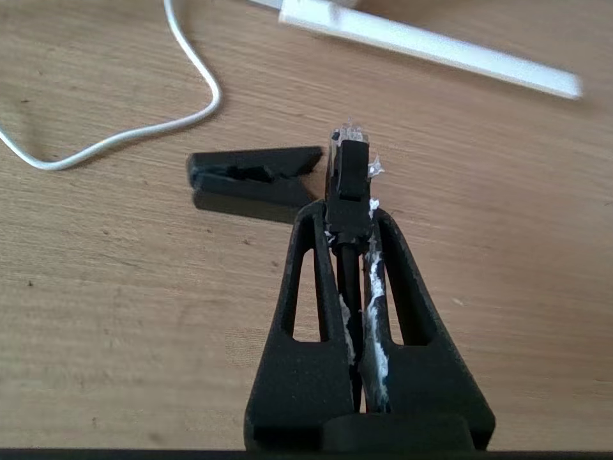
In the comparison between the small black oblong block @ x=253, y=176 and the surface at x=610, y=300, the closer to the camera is the small black oblong block @ x=253, y=176.
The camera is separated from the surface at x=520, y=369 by nineteen centimetres.
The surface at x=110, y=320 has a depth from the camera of sixteen centimetres.
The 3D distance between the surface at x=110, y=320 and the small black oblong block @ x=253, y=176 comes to eight centimetres.
